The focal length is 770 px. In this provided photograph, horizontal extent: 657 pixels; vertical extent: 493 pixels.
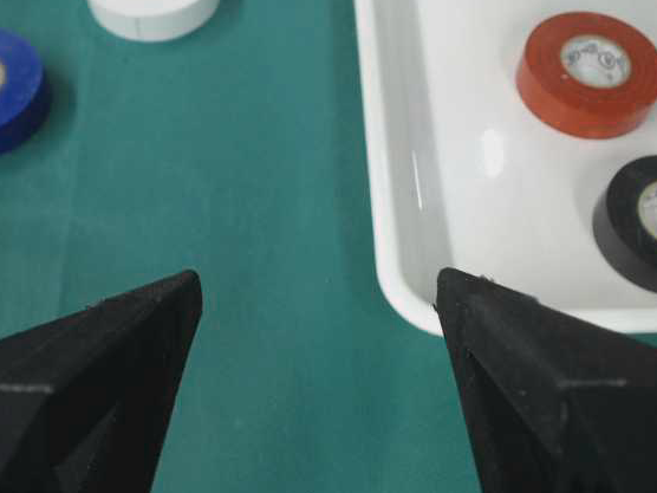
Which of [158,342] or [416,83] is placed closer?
[158,342]

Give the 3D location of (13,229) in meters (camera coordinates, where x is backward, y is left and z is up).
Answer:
(-0.359, 0.147, 0.008)

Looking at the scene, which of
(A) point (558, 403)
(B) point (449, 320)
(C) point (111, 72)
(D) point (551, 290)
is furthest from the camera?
(C) point (111, 72)

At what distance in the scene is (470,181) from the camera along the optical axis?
381 millimetres

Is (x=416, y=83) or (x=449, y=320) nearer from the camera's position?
(x=449, y=320)

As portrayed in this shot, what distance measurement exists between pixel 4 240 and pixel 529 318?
0.301 m

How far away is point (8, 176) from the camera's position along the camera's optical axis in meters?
0.375

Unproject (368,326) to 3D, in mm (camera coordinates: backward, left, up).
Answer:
(-337, -17, -35)

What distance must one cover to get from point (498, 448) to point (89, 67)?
352mm

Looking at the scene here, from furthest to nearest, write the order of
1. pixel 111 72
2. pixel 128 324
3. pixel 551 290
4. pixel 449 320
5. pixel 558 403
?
pixel 111 72 → pixel 551 290 → pixel 449 320 → pixel 128 324 → pixel 558 403

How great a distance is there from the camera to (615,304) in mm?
347

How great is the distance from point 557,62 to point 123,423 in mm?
337

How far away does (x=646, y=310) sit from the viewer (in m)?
0.302

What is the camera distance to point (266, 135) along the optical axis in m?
0.391

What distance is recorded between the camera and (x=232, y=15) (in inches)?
17.10

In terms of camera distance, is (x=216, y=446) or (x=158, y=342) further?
(x=216, y=446)

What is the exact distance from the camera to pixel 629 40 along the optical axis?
407mm

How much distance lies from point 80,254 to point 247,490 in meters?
0.134

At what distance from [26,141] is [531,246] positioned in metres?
0.253

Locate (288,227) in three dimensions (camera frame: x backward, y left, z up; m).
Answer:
(-0.363, 0.019, 0.009)

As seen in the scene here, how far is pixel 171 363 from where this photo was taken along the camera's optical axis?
0.476ft

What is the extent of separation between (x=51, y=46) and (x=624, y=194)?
1.004ft

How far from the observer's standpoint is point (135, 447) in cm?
12.5
